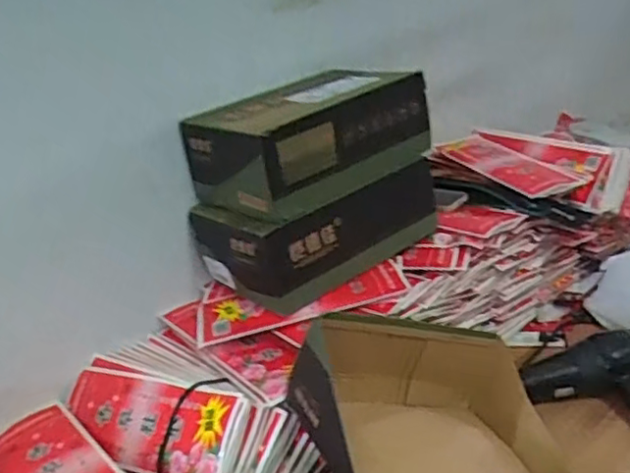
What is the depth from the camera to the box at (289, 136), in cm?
95.4
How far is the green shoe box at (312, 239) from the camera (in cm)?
98.4
